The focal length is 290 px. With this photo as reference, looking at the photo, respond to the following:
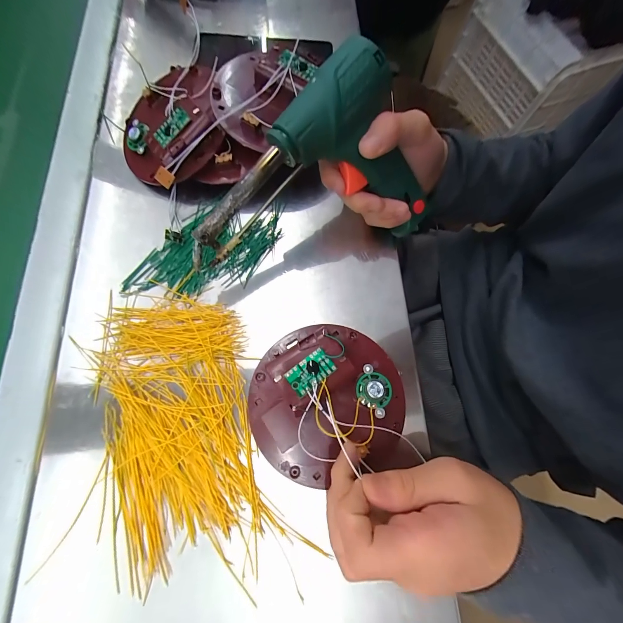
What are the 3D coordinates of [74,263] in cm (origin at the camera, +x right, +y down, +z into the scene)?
(-21.7, -4.4, 26.2)

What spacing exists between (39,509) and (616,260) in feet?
2.080

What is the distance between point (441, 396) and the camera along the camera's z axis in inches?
14.25

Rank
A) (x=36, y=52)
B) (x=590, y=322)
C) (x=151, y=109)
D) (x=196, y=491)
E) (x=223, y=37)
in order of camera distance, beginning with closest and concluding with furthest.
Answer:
(x=196, y=491) → (x=590, y=322) → (x=151, y=109) → (x=223, y=37) → (x=36, y=52)

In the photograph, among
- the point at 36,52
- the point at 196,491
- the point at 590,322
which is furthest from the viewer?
the point at 36,52

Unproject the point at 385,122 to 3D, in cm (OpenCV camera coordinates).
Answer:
(5.2, -13.1, 19.8)

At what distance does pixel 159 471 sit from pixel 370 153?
278 millimetres

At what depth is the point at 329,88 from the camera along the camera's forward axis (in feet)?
0.601

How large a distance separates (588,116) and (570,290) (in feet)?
0.529

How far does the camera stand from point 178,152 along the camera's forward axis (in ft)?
0.832

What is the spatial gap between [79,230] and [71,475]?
1.050 feet

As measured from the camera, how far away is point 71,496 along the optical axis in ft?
1.189

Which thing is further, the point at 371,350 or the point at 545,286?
the point at 545,286

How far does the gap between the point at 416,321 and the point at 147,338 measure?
31.0cm

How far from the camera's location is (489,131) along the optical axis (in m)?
0.799

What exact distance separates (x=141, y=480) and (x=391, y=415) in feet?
0.632

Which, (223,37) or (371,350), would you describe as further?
(223,37)

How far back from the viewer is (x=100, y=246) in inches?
10.51

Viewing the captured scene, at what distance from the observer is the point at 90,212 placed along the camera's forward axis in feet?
0.906

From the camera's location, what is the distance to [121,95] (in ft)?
1.034

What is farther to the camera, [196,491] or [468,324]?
[468,324]

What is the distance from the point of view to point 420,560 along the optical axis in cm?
13.3

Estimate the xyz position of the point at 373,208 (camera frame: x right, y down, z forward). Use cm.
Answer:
(5.1, -8.5, 23.7)
